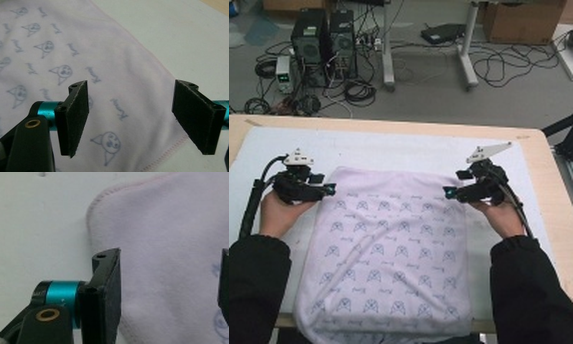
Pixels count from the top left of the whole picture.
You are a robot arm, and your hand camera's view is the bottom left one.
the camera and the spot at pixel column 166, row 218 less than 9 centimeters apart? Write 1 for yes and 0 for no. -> 0
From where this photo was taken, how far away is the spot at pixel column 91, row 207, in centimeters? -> approx. 18.3 centimeters
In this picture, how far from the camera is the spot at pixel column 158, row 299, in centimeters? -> approx. 14.6 centimeters
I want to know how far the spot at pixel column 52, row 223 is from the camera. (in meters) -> approx. 0.177 meters
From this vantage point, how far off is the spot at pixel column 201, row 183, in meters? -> approx. 0.195 meters
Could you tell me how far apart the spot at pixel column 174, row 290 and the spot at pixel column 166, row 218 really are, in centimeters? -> approx. 5.3 centimeters
